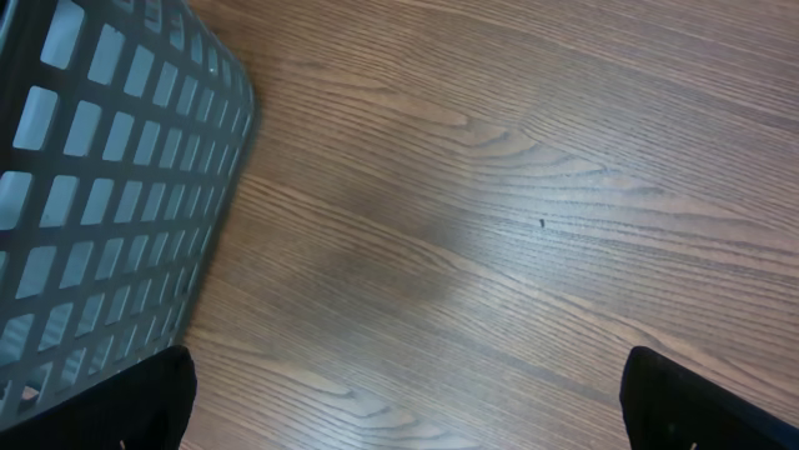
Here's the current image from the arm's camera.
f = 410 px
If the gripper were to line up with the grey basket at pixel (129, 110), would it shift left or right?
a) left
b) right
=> a)
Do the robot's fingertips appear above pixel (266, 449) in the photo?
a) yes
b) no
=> a)
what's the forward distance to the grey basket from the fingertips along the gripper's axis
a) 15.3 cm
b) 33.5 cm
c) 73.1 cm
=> a)
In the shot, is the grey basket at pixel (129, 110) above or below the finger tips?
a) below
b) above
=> b)
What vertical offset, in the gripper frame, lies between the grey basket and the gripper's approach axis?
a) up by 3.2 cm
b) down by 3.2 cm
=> a)
